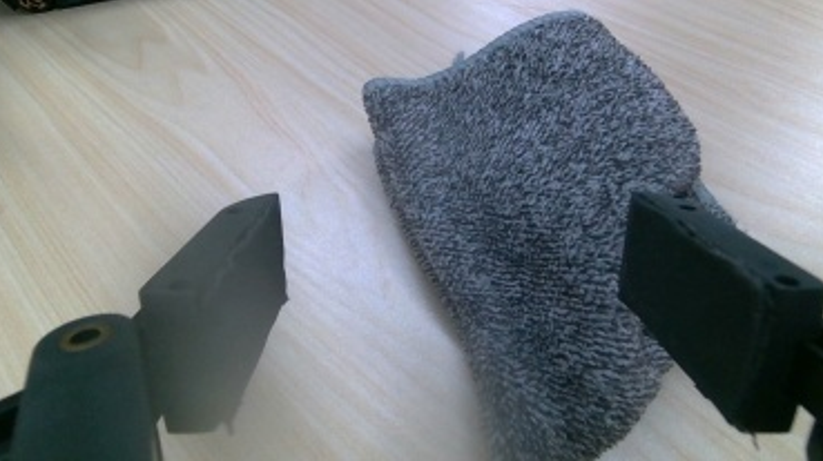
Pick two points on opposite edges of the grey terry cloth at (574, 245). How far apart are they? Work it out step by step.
Physical size ≈ 13.2 cm
Endpoints: (492, 44), (642, 411)
Size in the image = √((642 - 492)² + (411 - 44)²) = 396 px
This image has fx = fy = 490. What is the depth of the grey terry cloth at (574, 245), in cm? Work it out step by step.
Distance from the camera = focal length · physical size / size in the image = 490 · 13.2 / 396 = 16.3 cm
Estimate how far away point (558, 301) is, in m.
0.134
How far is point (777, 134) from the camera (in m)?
0.210
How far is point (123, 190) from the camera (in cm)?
20.8
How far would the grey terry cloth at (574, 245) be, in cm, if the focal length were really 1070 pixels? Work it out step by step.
Distance from the camera = focal length · physical size / size in the image = 1070 · 13.2 / 396 = 35.7 cm
